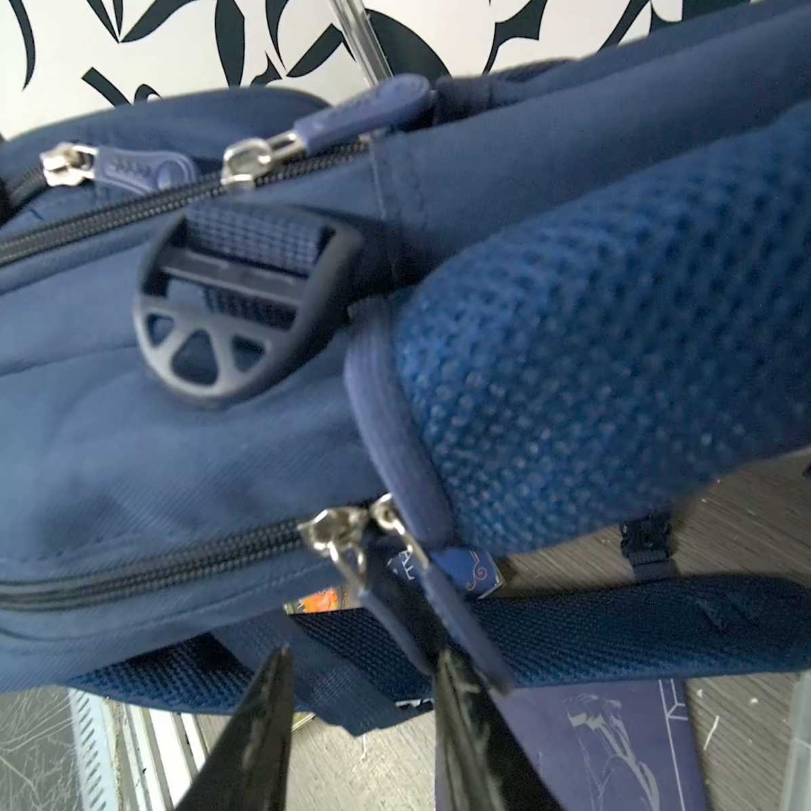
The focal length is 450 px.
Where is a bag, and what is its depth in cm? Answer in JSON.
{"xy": [167, 370], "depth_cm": 8.4}
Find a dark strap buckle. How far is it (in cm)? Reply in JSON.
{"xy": [230, 319], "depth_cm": 8.3}
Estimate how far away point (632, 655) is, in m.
0.231
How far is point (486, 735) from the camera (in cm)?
6.7
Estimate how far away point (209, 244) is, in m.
0.090
